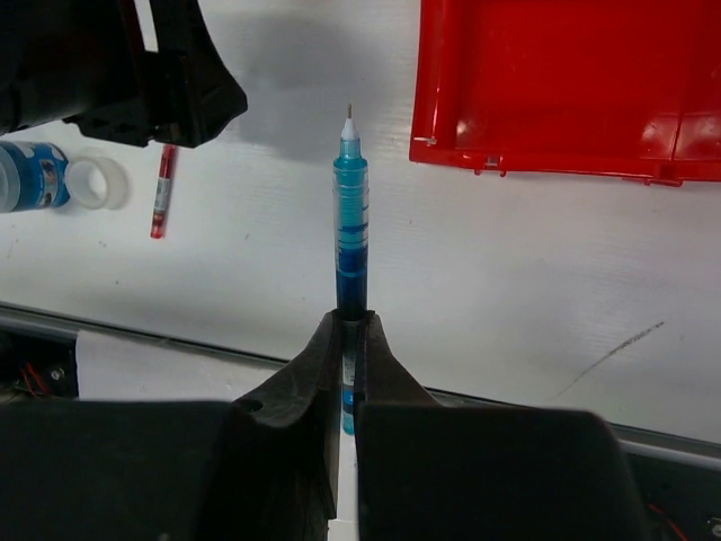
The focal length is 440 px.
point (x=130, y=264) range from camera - 43.1 cm.
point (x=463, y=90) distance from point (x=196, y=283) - 28.7 cm.
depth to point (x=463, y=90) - 31.0 cm.
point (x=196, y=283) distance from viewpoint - 41.4 cm.
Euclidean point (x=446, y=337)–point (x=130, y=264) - 31.2 cm.
